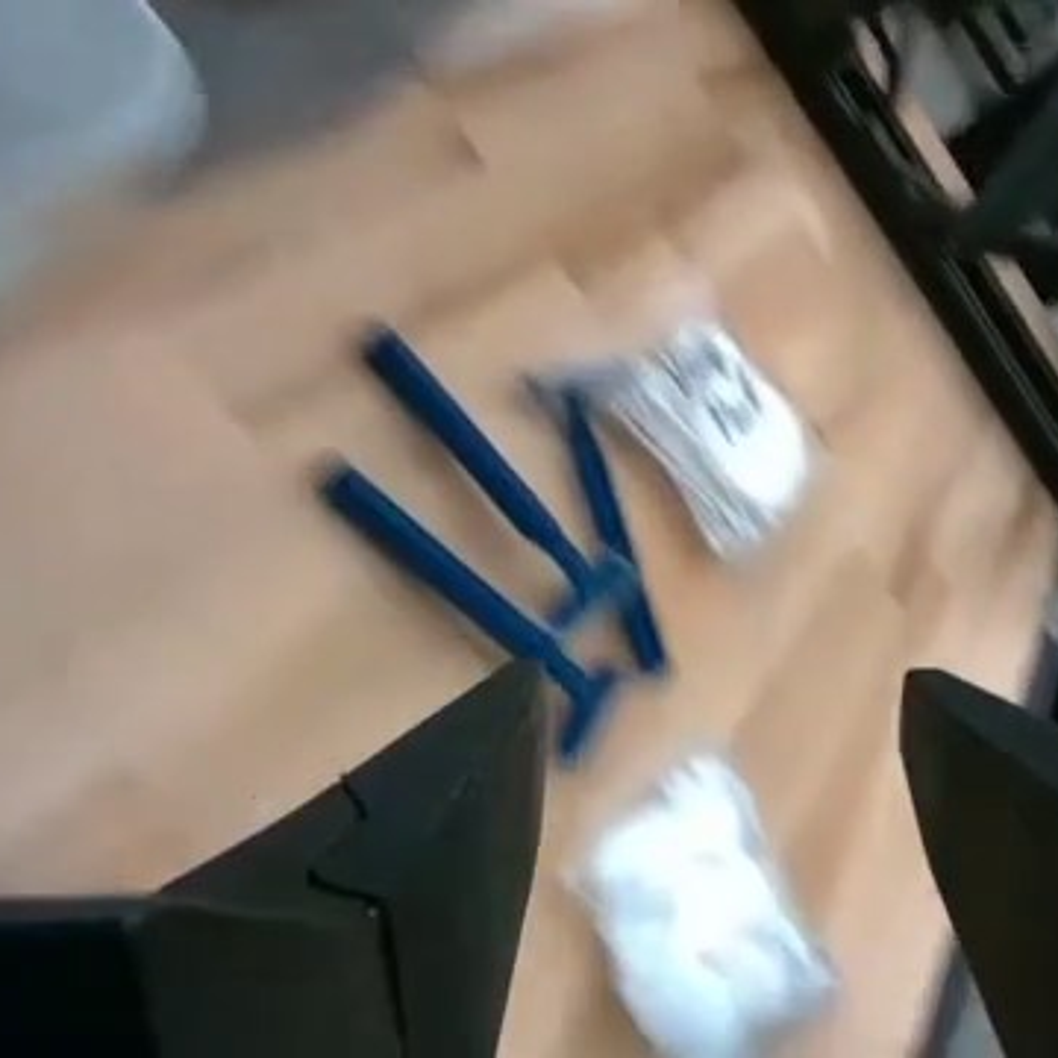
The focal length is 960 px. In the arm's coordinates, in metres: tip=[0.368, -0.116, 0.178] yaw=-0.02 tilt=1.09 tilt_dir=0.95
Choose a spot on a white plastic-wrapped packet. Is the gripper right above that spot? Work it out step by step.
White plastic-wrapped packet: pixel (721, 965)
Going straight down, the gripper lands at: (148, 856)
Gap right in the picture ≈ 0.155 m
Gap up in the picture ≈ -0.018 m
Picture right, in the arm's axes = (cos(yaw), sin(yaw)) = (cos(-0.02), sin(-0.02)) = (1.000, -0.020)
Picture up, in the arm's axes = (-sin(yaw), cos(yaw)) = (0.020, 1.000)
Move = gap right × picture right + gap up × picture up = 0.155 × (1.000, -0.020) + (-0.018) × (0.020, 1.000) = (0.155, -0.021) m
New position = tip + move = (0.368, -0.116) + (0.155, -0.021) = (0.523, -0.137) m
Length of the move = √(0.155² + (-0.021)²) = 0.156 m
Lined up (within 0.02 m)? 0.156 ≥ 0.02, so no
